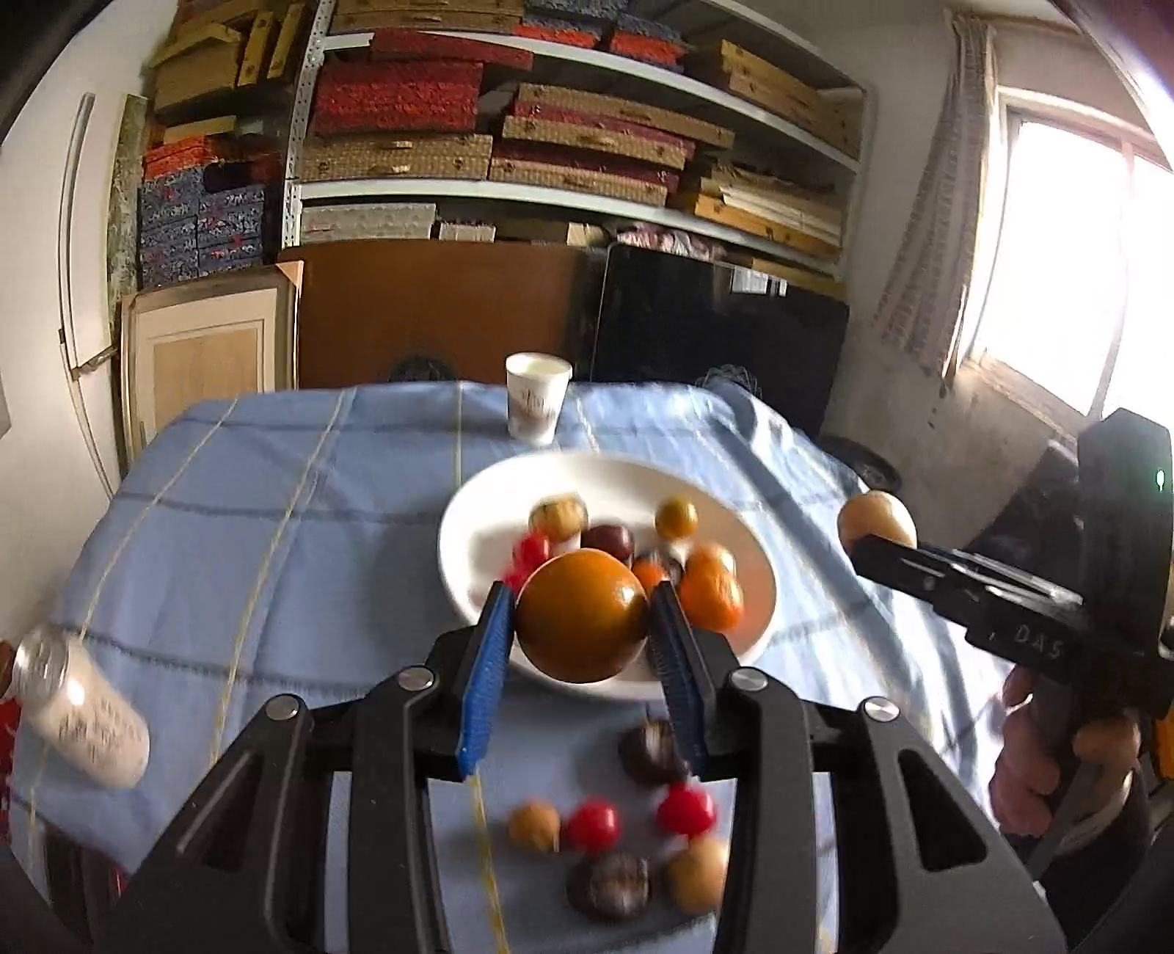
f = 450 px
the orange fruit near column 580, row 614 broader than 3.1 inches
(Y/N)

N

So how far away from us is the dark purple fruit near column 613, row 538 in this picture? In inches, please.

Depth: 12.9 inches.

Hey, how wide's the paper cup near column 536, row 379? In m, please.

0.060 metres

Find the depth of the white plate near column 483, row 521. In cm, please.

Close to 35.2 centimetres.

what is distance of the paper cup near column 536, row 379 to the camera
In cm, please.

About 46.2 centimetres.

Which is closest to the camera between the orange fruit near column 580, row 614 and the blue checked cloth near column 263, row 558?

The orange fruit is closest.

